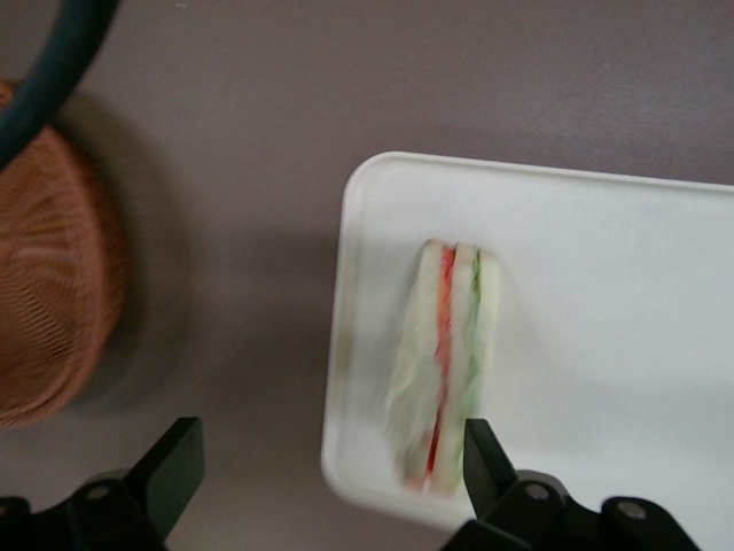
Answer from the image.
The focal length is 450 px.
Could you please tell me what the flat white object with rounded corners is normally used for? Holding or carrying items
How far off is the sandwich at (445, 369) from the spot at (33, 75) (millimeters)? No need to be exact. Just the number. 254
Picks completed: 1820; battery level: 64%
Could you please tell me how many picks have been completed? 1820 picks
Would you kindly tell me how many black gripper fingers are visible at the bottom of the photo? Two
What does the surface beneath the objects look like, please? A plain greyish-brown surface
